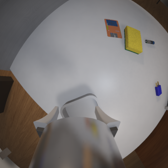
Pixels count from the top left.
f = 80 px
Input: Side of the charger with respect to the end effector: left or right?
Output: right
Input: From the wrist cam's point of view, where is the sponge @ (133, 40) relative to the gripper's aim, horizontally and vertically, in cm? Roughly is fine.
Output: right 17 cm, then up 16 cm
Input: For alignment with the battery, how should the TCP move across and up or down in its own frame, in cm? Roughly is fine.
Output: right 28 cm, then up 18 cm
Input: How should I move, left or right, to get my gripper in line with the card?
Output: right
